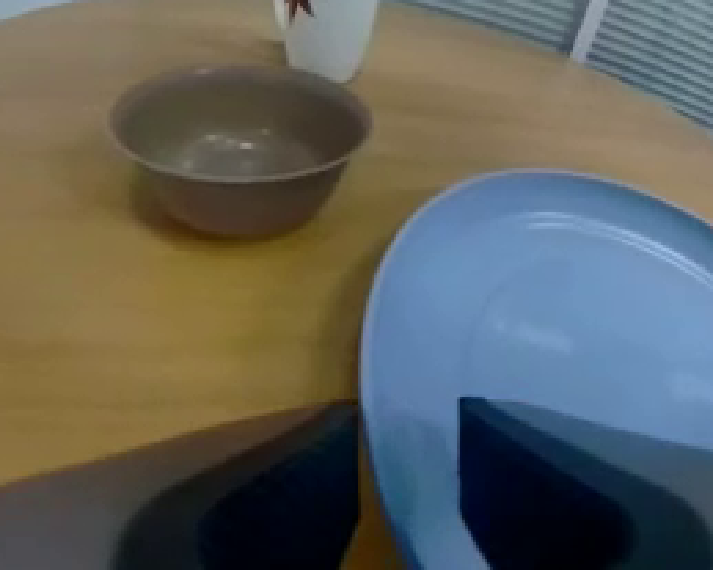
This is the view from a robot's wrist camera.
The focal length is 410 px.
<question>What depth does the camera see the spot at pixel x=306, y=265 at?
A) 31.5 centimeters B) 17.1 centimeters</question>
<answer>B)</answer>
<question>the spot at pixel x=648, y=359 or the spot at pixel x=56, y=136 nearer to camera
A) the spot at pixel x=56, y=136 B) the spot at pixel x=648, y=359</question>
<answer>B)</answer>
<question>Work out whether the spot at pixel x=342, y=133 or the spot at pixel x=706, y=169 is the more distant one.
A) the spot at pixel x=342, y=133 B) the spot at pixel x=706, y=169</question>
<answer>B)</answer>
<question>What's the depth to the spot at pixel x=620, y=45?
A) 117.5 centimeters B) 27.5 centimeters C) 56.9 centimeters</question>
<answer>C)</answer>
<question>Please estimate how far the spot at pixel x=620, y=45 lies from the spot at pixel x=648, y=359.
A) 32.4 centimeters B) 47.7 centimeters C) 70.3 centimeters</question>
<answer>C)</answer>
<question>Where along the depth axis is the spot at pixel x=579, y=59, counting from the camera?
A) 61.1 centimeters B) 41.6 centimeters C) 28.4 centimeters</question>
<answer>A)</answer>
